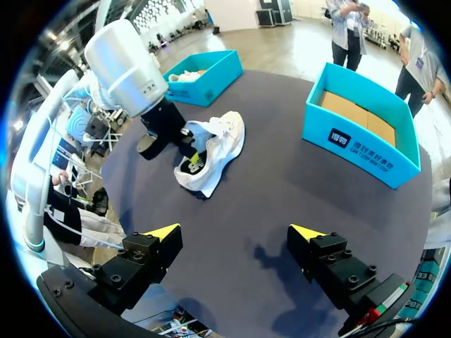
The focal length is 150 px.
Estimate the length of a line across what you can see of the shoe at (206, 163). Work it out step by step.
Real size ≈ 21.1 cm
Opposite edges: (200, 190), (218, 117)
Size in the image = sqrt((218 - 200)^2 + (190 - 117)^2) = 75 px
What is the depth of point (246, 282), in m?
0.30
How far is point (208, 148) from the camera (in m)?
0.36
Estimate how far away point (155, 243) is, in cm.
6.5
